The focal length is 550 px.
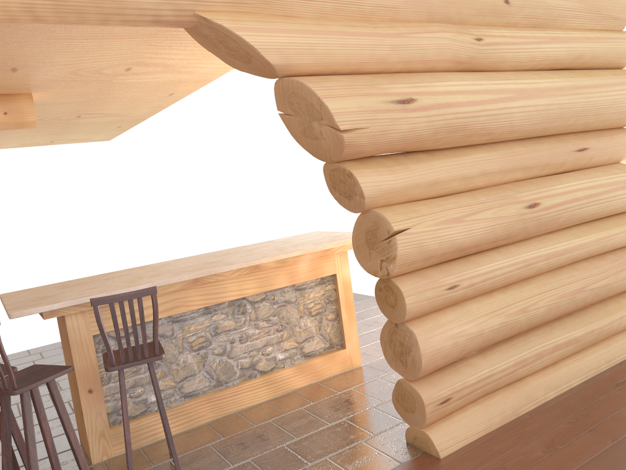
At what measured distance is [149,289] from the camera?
3.52 meters

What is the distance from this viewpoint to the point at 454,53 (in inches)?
146

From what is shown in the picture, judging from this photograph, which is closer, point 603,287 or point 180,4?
point 180,4

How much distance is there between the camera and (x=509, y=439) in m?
3.62

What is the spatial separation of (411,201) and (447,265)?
0.51 meters

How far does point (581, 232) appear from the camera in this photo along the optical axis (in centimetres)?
451

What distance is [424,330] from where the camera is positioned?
3.55 m

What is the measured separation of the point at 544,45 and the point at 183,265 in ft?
11.3

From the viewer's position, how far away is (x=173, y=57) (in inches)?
185

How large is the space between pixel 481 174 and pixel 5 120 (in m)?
4.37

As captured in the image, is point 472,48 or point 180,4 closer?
point 180,4

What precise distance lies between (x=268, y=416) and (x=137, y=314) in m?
1.34

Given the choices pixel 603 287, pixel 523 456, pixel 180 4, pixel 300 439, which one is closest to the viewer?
pixel 180 4

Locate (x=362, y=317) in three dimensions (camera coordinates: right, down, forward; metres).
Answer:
(0.64, 1.06, 7.12)

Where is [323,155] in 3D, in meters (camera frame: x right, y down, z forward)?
(0.07, -0.49, 3.39)

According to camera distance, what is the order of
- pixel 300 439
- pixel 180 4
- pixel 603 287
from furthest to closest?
pixel 603 287
pixel 300 439
pixel 180 4

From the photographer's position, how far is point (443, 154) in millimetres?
3811

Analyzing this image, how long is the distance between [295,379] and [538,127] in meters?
2.94

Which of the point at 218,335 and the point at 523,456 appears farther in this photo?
the point at 218,335

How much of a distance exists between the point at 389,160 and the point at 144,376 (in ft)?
8.31

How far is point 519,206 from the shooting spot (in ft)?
13.1

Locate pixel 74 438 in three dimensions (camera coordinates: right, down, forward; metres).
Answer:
(-1.60, 1.36, 3.67)

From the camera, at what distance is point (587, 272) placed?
451 cm
